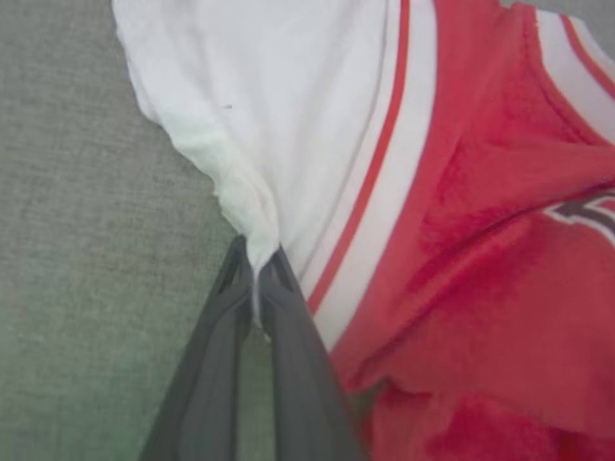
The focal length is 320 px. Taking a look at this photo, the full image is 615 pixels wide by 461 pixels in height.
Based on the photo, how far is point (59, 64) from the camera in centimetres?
11.8

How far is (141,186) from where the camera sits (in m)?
0.115

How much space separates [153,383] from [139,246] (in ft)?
0.159

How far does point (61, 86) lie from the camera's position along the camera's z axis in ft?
0.380

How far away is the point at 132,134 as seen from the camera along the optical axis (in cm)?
11.8

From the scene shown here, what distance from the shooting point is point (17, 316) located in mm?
98

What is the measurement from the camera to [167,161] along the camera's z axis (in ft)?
0.389

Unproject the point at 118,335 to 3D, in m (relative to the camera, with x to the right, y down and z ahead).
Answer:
(-0.066, 0.037, 0.104)

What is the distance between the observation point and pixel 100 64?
121mm

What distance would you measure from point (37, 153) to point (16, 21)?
0.227 ft

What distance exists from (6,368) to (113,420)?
4.1 cm

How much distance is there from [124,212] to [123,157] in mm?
22

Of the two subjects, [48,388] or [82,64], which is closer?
[48,388]

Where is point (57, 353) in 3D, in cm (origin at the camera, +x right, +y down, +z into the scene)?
(-8.6, 4.3, 9.9)

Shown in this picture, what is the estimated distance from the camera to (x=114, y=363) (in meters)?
0.102

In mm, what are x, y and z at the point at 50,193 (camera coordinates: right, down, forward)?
(-97, -14, 107)

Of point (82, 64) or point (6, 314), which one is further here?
point (82, 64)

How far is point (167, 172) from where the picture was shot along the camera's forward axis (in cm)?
11.8

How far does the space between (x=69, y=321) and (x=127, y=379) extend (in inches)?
1.14

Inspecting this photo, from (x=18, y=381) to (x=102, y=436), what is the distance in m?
0.035
